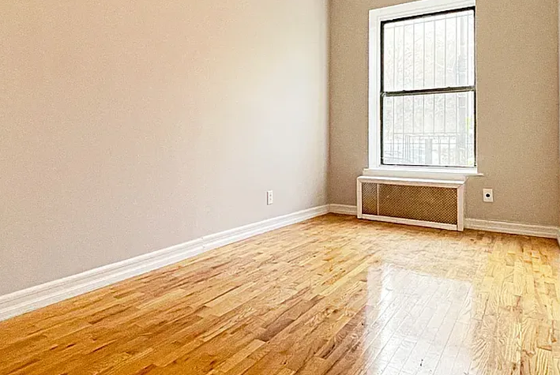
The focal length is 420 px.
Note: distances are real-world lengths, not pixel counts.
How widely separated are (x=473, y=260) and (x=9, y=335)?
2.84 metres

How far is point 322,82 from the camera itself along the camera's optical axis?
4917mm

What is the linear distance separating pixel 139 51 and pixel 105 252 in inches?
49.7

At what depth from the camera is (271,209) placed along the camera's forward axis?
410cm

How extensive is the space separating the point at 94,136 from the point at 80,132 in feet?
0.28

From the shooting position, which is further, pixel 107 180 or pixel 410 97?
pixel 410 97

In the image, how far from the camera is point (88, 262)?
2.42 metres

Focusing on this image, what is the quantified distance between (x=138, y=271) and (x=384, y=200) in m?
2.81

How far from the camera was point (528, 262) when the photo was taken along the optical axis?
9.91 ft

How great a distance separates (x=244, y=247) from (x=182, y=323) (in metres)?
1.44

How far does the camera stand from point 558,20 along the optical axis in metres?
3.64

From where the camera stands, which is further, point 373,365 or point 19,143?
point 19,143

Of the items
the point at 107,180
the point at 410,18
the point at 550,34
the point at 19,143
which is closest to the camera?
the point at 19,143

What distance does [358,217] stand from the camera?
4.76 m

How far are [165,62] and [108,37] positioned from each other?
1.47ft

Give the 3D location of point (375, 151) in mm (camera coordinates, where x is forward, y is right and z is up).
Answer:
(4890, 1110, 429)

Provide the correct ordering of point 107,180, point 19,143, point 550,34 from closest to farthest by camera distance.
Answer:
1. point 19,143
2. point 107,180
3. point 550,34

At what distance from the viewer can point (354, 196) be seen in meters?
4.96

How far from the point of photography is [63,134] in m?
2.25

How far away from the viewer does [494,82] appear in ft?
13.4

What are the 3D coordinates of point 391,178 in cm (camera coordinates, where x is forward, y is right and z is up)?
(452, 119, 10)

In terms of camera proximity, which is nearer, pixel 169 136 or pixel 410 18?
pixel 169 136

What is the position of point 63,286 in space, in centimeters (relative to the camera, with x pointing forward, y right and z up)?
(230, -117, -54)
